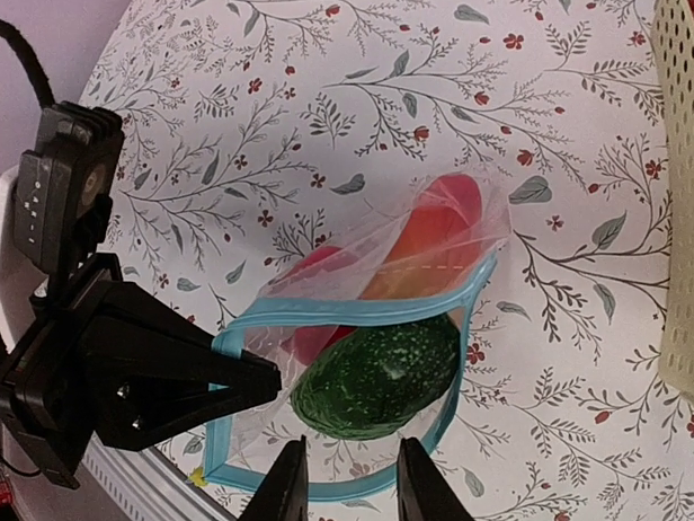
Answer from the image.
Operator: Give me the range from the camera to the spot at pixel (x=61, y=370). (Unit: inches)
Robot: About 4.1 inches
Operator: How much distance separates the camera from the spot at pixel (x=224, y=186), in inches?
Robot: About 13.1 inches
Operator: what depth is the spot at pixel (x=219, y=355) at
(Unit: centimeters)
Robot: About 14.2 centimeters
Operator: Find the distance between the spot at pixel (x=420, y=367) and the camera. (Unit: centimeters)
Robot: About 13.3 centimeters
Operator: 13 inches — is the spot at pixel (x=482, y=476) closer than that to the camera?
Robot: Yes
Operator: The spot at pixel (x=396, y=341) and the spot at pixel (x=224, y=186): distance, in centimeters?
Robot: About 25.6 centimeters
